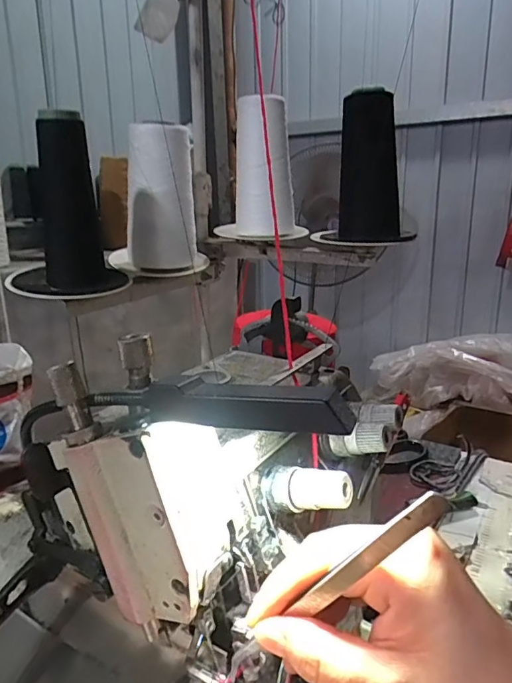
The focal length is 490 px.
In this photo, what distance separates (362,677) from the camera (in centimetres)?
18.7

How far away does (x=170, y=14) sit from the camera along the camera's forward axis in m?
0.607

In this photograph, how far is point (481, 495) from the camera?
56.5 cm

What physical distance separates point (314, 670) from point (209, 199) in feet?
1.973

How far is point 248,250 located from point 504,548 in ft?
1.520

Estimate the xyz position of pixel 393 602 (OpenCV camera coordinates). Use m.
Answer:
(0.052, 0.099, 0.187)

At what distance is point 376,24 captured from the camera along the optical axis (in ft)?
7.489

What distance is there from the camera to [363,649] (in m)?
0.192

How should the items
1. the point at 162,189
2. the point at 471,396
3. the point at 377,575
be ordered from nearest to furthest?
the point at 377,575 → the point at 162,189 → the point at 471,396

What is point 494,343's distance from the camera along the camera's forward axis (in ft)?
5.860

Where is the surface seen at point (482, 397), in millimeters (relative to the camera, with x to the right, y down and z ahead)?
(807, 200, 1759)

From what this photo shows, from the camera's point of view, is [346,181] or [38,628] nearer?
[38,628]

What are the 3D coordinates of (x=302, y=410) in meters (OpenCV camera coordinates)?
(0.018, 0.026, 0.187)

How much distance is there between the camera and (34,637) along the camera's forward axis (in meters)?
0.275

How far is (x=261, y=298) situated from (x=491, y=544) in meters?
1.663

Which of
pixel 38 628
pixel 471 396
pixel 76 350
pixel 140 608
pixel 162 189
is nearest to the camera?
pixel 140 608

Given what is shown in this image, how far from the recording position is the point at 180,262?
59.5cm

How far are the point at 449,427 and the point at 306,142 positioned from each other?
4.941ft

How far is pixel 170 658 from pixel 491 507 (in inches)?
16.34

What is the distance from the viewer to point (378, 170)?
601mm

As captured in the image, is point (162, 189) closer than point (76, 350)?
Yes

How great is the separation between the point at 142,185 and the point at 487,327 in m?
1.938

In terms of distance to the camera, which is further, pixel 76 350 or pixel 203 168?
pixel 76 350
